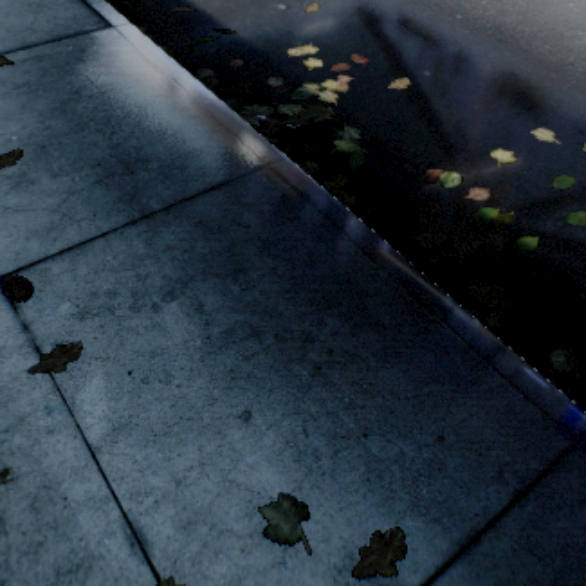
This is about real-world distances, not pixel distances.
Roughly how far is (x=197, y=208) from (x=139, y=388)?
97cm

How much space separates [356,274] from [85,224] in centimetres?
124

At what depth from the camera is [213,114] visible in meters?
3.22

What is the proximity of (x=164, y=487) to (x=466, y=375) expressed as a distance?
1.13 metres

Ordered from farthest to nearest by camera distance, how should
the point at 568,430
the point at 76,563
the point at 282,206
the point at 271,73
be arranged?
the point at 271,73, the point at 282,206, the point at 568,430, the point at 76,563

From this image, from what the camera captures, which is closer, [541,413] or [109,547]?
[109,547]

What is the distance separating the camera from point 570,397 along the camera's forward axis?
232 cm

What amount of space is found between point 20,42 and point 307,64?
1898 millimetres

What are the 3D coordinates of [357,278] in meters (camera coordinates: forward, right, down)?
(2.45, 0.28, -0.07)

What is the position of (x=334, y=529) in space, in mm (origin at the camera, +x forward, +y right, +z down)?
(1796, 128, 710)

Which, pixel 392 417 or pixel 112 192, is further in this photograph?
pixel 112 192

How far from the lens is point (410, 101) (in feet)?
12.3

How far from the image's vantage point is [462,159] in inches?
132

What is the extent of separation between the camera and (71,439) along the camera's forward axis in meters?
1.96

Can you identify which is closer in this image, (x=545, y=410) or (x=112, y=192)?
(x=545, y=410)

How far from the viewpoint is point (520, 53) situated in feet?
13.9

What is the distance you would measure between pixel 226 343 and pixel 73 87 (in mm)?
2089

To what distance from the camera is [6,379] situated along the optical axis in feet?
6.89

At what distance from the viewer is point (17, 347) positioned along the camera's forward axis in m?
2.19

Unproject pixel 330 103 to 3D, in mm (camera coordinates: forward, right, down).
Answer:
(3696, 251, -1246)

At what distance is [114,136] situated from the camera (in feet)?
10.0

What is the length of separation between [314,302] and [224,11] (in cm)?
323

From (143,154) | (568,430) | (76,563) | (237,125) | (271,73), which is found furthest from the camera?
(271,73)
